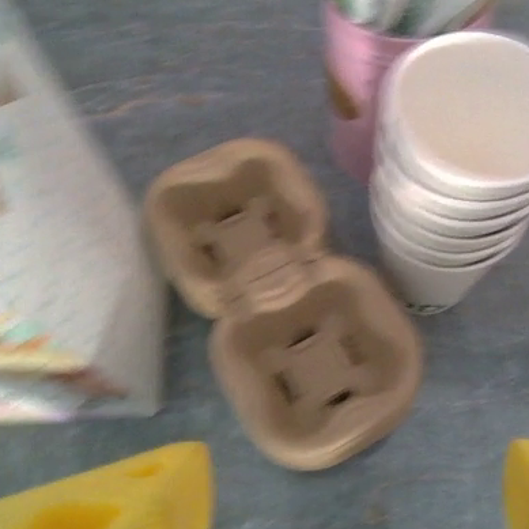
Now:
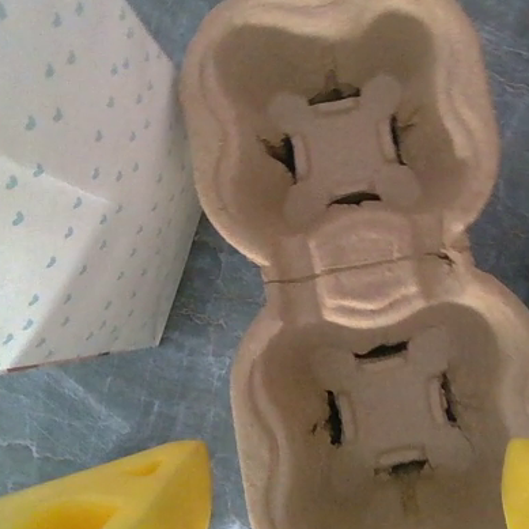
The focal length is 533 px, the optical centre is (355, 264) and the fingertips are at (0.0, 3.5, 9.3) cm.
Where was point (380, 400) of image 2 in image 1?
[310, 366]
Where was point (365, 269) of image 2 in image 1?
[269, 274]
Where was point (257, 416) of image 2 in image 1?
[237, 368]
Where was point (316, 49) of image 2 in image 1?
[212, 189]
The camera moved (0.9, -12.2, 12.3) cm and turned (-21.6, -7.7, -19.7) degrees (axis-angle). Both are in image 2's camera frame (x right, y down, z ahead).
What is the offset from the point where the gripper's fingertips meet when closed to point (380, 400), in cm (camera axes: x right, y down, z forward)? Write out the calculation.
Same point in image 1: (310, 366)
Lens distortion: small
Corrected for the turn = (310, 366) rotated by (21.6, 7.7, 19.7) degrees = (384, 157)
Disparity in y = 157 - 400 = -243 px
Pixels from centre = 157 - 264 = -107 px
Depth = (focal length * move down - pixels from centre * move ahead) / disparity = (533 * (-12.2) - (-107) * 12.3) / (-243) = (-6502.6 - (-1316.1)) / (-243) = -5186.5 / (-243) = 21.3 cm
Right of the camera = (x - centre x) * depth / focal length = (380 - 355) * 21.3 / 533 = 1.0 cm
Down from the camera = (y - centre y) * depth / focal length = (400 - 264) * 21.3 / 533 = 5.4 cm
From the fingertips = (right, down, depth) - fingertips = (1.0, 5.4, 21.3) - (0.0, 3.5, 9.3) = (1.0, 1.9, 12.0) cm
Would closing now pinch that exact spot? no
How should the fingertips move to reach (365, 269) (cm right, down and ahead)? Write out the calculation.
Same point in image 1: (269, 274)
Lens distortion: small
Corrected for the turn = (269, 274) rotated by (21.6, 7.7, 19.7) degrees = (375, 50)
Disparity in y = 50 - 269 = -219 px
Pixels from centre = 50 - 264 = -214 px
Depth = (focal length * move down - pixels from centre * move ahead) / disparity = (533 * (-12.2) - (-214) * 12.3) / (-219) = (-6502.6 - (-2632.2)) / (-219) = -3870.4 / (-219) = 17.7 cm
Right of the camera = (x - centre x) * depth / focal length = (365 - 355) * 17.7 / 533 = 0.3 cm
Down from the camera = (y - centre y) * depth / focal length = (269 - 264) * 17.7 / 533 = 0.2 cm
From the fingertips = (right, down, depth) - fingertips = (0.3, 0.2, 17.7) - (0.0, 3.5, 9.3) = (0.3, -3.3, 8.4) cm
Would closing now pinch that exact spot? no
